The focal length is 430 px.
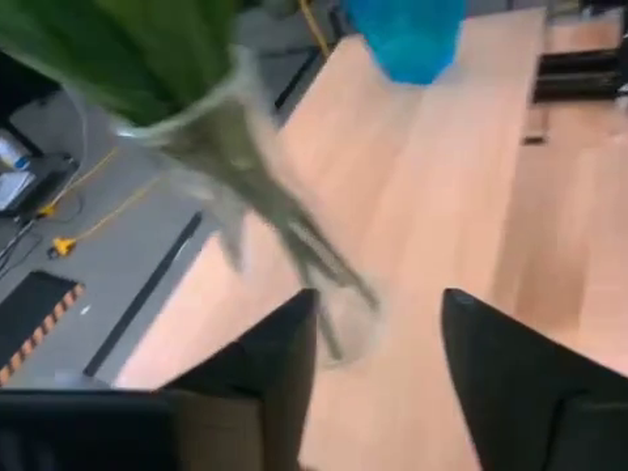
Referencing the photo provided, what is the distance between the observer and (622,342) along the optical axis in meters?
0.30

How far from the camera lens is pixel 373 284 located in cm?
23.3

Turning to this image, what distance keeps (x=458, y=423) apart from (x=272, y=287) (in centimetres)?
13.0

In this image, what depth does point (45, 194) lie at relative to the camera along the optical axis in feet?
9.62

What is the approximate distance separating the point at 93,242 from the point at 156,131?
2.50 metres

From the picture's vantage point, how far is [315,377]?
0.21 meters

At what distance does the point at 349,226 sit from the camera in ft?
0.88

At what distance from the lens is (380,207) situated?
0.883 ft

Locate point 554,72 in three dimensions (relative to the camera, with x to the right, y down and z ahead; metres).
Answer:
(0.288, -0.195, 0.494)

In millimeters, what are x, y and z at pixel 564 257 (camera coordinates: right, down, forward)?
(218, 19, 358)

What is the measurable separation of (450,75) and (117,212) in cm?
245.5

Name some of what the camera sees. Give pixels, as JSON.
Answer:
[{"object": "clear vase", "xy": [287, 236]}]

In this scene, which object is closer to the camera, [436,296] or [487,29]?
[436,296]

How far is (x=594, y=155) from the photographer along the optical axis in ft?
1.36

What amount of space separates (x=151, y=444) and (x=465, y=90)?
331 millimetres

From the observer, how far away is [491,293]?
20.6cm

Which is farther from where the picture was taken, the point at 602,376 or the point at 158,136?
the point at 158,136

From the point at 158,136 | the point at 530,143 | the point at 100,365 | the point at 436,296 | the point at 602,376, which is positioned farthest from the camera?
the point at 100,365
